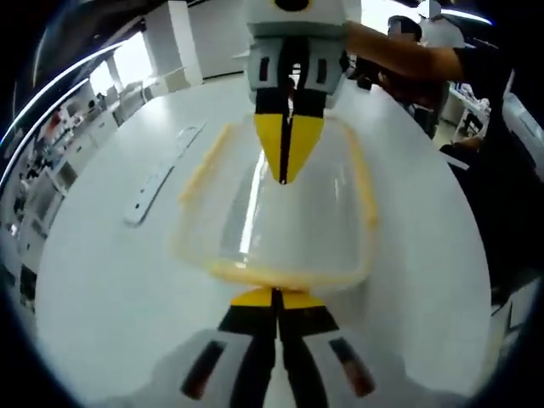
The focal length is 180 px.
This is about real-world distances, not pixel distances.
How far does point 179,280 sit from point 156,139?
0.379 meters

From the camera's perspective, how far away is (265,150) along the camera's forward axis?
4.64 inches

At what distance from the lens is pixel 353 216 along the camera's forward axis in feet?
0.659

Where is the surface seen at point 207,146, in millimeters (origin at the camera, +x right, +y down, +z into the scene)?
(-128, -107, 312)

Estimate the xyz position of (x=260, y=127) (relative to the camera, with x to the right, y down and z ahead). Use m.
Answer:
(-0.010, -0.052, 0.115)

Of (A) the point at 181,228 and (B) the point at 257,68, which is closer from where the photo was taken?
(B) the point at 257,68

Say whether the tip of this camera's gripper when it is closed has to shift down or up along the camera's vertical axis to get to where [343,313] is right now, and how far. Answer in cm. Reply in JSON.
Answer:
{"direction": "down", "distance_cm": 5.4}

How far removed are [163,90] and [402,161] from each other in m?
3.217

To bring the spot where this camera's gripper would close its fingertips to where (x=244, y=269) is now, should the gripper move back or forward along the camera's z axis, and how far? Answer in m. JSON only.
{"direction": "forward", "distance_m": 0.049}

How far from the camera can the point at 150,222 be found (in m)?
0.216

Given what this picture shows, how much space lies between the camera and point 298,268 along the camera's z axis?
0.171 m

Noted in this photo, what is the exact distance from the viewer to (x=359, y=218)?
199 mm

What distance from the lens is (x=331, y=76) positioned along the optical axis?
0.104 metres

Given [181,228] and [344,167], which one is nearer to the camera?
[181,228]

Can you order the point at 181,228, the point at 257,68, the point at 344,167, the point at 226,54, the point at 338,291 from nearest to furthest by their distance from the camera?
the point at 257,68 → the point at 338,291 → the point at 181,228 → the point at 344,167 → the point at 226,54

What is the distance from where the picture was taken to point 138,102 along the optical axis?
5.268 feet

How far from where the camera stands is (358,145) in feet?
0.931

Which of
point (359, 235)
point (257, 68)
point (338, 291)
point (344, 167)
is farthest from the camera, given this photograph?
point (344, 167)

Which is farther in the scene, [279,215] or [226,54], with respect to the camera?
[226,54]

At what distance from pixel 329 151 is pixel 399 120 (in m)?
0.291

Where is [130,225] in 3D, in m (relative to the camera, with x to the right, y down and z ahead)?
(-0.229, 0.036, 0.214)

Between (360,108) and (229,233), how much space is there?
442mm

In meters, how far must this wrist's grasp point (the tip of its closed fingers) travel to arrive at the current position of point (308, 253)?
0.066

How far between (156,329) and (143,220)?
16.1 cm

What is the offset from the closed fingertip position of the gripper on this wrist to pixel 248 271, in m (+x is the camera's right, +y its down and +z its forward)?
(-0.024, 0.019, 0.048)

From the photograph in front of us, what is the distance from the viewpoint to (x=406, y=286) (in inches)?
5.55

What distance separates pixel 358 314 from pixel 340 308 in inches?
0.79
